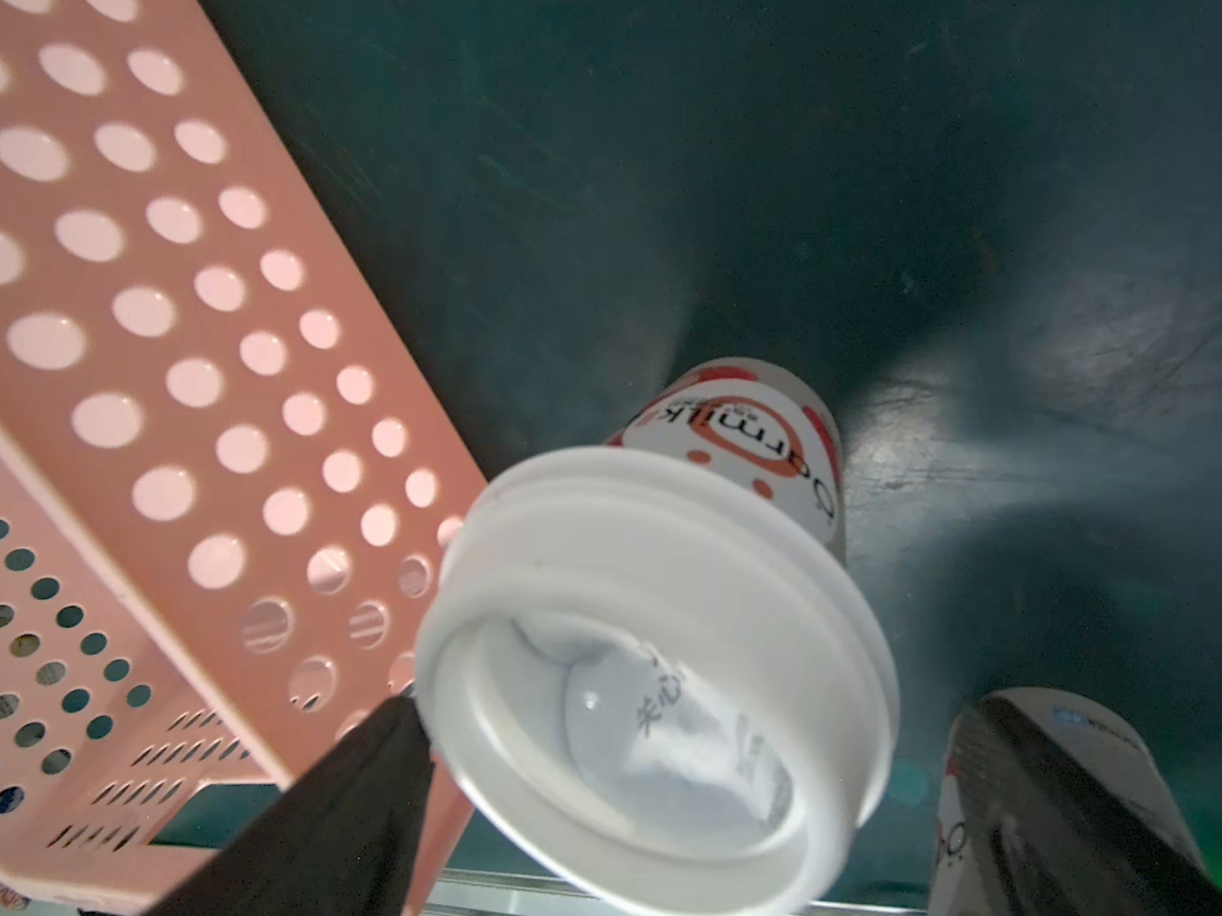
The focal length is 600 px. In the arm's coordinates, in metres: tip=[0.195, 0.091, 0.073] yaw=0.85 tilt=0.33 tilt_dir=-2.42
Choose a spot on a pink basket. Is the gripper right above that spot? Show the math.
Pink basket: at (149, 481)
Going straight down, the gripper lands at: (686, 736)
Gap right in the picture ≈ -0.092 m
Gap up in the picture ≈ 0.032 m
Picture right, in the arm's axes = (cos(yaw), sin(yaw)) = (cos(0.85), sin(0.85)) = (0.660, 0.751)
Picture up, in the arm's axes = (-sin(yaw), cos(yaw)) = (-0.751, 0.660)
Move = gap right · picture right + gap up · picture up = -0.092 · (0.660, 0.751) + 0.032 · (-0.751, 0.660) = (-0.085, -0.048) m
Target = tip + move = (0.195, 0.091) + (-0.085, -0.048) = (0.110, 0.043) m
Length of the move = √((-0.085)² + (-0.048)²) = 0.098 m
Lined up (within 0.02 m)? 0.098 ≥ 0.02, so no
